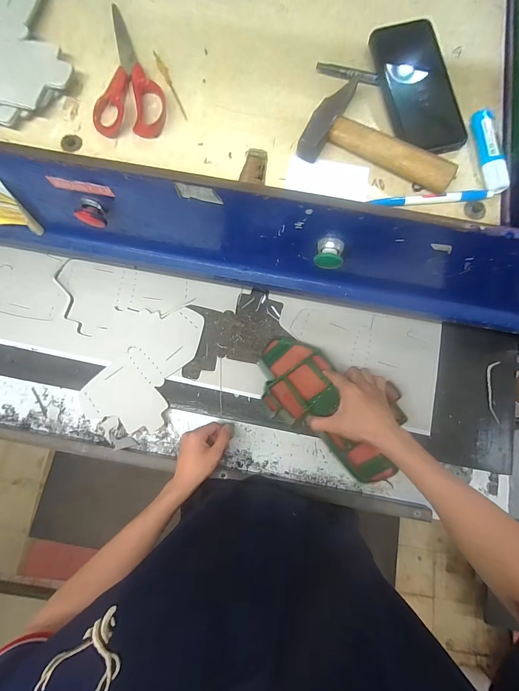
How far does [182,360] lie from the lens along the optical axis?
626mm

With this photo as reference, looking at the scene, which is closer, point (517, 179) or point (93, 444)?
point (517, 179)

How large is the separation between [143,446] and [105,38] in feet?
2.099

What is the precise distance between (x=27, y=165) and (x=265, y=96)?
0.965 ft

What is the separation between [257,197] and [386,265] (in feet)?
0.721

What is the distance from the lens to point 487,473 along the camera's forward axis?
2.037 feet

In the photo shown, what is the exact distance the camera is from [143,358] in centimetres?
62.4

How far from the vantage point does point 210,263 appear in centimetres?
52.6

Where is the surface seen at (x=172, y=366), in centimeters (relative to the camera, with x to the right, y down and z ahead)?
(-17.7, 4.4, 62.3)

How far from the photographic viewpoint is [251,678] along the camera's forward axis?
180 mm

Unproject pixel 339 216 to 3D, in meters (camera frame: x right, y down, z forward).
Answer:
(0.091, -0.148, 0.348)

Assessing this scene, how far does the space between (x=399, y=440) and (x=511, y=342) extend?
411 millimetres

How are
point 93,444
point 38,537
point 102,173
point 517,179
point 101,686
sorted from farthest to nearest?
point 38,537, point 93,444, point 517,179, point 102,173, point 101,686

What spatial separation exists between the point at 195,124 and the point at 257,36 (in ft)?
0.500

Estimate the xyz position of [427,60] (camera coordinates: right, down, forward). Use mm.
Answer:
(196, -332, 355)

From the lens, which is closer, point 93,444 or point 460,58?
point 460,58

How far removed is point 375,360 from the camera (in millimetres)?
630

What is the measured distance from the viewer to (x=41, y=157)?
0.343 metres

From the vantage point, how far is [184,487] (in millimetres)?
513

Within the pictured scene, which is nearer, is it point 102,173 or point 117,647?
point 117,647

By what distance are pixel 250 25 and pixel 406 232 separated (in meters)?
0.337

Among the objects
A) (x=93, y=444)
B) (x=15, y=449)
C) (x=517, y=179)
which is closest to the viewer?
(x=517, y=179)

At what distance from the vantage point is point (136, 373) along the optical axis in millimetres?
619
